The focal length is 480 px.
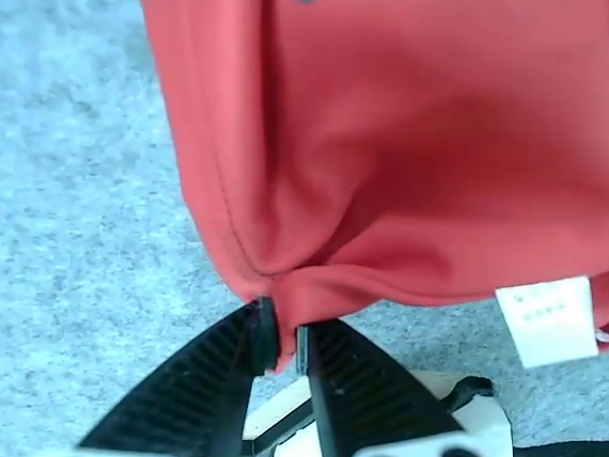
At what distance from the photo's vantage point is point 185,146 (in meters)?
0.114

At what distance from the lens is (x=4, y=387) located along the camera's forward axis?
0.544ft

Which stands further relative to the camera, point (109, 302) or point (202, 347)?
point (109, 302)

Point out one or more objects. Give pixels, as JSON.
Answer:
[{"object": "label", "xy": [546, 319]}]

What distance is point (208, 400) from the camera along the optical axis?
9.1 cm

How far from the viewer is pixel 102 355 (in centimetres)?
16.1

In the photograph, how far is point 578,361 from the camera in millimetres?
199

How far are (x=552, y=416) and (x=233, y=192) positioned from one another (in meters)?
0.191

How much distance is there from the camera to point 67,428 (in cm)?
18.4

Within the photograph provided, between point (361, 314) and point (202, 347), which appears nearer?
point (202, 347)

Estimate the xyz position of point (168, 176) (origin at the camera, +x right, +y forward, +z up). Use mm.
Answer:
(-35, 123, 13)

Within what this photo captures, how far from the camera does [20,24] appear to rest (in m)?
0.099

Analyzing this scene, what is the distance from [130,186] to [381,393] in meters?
0.079

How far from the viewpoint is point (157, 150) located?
0.389ft

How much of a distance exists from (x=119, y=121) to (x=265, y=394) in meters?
0.117

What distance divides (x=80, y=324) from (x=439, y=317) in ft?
0.389

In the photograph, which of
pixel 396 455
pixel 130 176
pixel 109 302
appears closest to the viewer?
pixel 396 455

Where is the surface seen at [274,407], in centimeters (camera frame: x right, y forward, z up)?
(-1.2, 19.4, -7.1)
